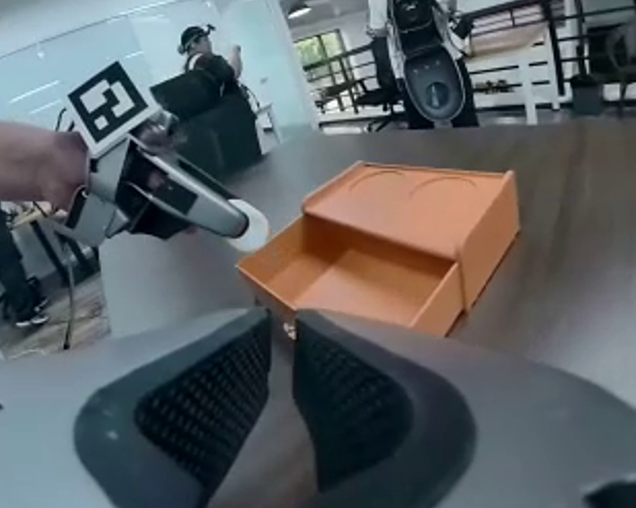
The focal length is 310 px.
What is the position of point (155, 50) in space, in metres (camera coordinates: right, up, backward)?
(-1.912, 2.317, -2.815)

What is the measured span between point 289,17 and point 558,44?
377.4 centimetres

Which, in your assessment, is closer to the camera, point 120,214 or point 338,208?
point 120,214

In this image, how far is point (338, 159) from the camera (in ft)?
2.653

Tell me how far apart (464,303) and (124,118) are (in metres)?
0.358

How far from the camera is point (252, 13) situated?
11.027 ft

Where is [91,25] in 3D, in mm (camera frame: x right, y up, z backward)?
(-2488, 2369, -2250)

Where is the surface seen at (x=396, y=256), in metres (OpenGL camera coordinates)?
(0.095, -0.004, -0.387)

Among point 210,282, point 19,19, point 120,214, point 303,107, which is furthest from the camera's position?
point 303,107

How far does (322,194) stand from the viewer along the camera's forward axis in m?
0.471

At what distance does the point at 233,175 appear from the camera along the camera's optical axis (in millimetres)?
1017

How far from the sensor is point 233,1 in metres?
3.141

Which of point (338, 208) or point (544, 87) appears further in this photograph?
point (544, 87)

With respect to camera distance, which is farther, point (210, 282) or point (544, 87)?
point (544, 87)

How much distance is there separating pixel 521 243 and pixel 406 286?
5.99 inches

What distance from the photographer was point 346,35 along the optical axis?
3990mm

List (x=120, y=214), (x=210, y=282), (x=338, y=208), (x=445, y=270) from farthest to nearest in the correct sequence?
(x=210, y=282) > (x=338, y=208) > (x=445, y=270) > (x=120, y=214)

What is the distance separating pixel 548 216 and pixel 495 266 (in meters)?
0.117

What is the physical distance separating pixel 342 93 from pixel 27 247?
170.50 inches

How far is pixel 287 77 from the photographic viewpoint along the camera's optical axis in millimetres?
3938

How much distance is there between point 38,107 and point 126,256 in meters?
3.181

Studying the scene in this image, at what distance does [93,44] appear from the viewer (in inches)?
92.64

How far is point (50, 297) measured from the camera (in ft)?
7.668
